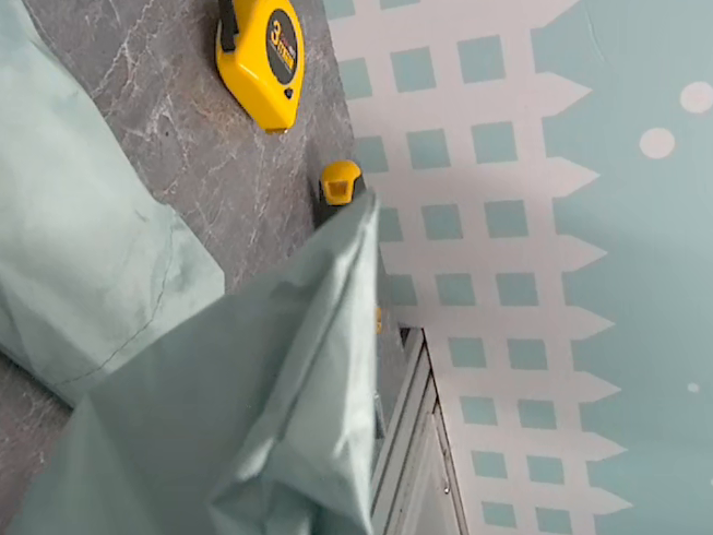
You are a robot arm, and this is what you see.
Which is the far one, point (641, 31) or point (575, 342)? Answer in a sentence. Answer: As for point (641, 31) and point (575, 342), the farther away is point (575, 342).
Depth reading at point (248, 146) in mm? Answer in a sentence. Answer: Point (248, 146) is at a depth of 373 millimeters.
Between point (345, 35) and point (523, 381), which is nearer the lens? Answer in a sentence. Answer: Looking at point (523, 381) and point (345, 35), the camera sits closer to point (345, 35).
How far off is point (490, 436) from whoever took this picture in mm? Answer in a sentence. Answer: In this image, the depth of point (490, 436) is roughly 701 millimeters.
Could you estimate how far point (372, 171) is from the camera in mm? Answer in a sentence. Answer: Looking through the camera, point (372, 171) is about 595 millimeters away.
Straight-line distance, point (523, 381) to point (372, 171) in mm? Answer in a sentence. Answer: The straight-line distance between point (523, 381) and point (372, 171) is 217 millimeters.
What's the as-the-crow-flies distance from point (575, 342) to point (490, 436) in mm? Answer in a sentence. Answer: A straight line from point (575, 342) to point (490, 436) would be 129 millimeters long.
